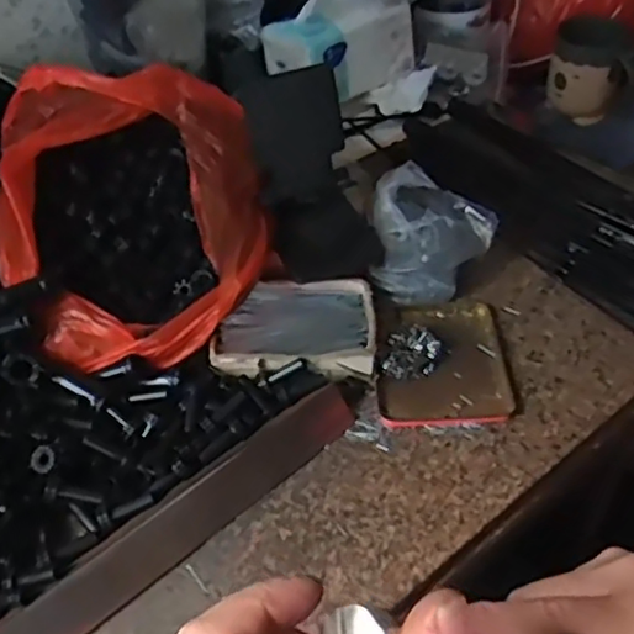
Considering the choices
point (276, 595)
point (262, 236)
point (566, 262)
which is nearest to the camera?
point (276, 595)

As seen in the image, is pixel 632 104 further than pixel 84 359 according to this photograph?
Yes

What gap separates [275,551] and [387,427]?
0.412ft

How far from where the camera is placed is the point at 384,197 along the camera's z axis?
0.663 metres

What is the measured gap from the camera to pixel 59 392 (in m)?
0.540

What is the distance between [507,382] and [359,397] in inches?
4.54

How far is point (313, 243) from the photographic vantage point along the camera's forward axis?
628 mm

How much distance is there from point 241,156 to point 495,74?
1.324ft

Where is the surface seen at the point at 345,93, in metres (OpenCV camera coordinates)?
(0.031, -0.241, 0.806)

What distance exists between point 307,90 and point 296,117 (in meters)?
0.024

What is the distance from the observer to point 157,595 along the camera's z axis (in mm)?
479

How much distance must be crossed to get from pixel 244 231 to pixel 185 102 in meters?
0.121

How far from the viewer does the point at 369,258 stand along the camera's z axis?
0.628 m

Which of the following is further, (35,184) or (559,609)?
(35,184)

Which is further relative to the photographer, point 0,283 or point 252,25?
point 252,25

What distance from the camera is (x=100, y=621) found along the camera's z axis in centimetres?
46.4

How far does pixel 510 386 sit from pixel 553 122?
505mm

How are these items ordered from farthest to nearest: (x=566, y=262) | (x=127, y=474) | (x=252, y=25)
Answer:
1. (x=252, y=25)
2. (x=566, y=262)
3. (x=127, y=474)

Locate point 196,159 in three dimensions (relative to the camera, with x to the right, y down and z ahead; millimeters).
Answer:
(-98, -128, 608)

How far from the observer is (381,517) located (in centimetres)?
51.0

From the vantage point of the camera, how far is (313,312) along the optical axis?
2.018 feet

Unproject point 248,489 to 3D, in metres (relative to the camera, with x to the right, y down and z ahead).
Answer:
(-0.048, 0.120, 0.523)

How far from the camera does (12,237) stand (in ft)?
1.913
